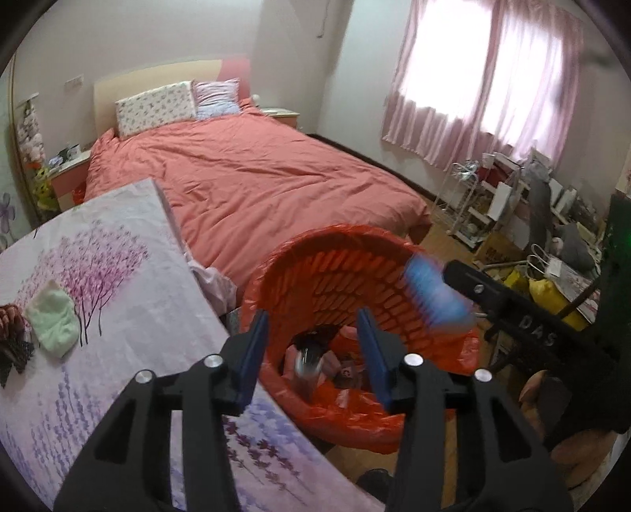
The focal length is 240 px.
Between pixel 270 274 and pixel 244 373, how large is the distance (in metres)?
0.199

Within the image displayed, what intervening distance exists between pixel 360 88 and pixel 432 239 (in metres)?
1.888

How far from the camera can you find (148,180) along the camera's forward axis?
14.09 inches

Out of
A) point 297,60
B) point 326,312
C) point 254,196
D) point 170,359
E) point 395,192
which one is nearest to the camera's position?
point 170,359

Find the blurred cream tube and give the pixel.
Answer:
(306, 368)

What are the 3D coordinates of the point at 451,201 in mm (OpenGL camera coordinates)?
(1303, 538, -2006)

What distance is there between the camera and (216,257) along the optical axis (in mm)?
580

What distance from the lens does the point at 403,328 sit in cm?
37.2

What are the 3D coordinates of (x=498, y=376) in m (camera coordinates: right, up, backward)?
(0.924, -0.596, -0.847)

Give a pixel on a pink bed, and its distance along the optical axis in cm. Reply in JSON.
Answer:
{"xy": [256, 177], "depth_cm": 95.1}

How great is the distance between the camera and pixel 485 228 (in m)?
1.574

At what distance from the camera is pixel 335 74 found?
233.7cm

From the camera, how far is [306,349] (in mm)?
409

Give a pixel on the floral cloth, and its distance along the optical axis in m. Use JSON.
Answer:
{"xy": [118, 276], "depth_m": 0.203}

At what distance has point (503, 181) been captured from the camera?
1294mm

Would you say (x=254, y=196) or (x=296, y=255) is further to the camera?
(x=254, y=196)

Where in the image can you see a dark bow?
(12, 355)

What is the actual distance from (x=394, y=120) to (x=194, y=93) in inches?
75.27

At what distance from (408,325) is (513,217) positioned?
1.630 metres

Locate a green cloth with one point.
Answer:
[53, 323]

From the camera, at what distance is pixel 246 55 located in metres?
1.673

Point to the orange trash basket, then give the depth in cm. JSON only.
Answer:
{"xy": [327, 268], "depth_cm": 36.6}

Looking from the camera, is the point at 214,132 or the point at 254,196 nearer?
the point at 254,196
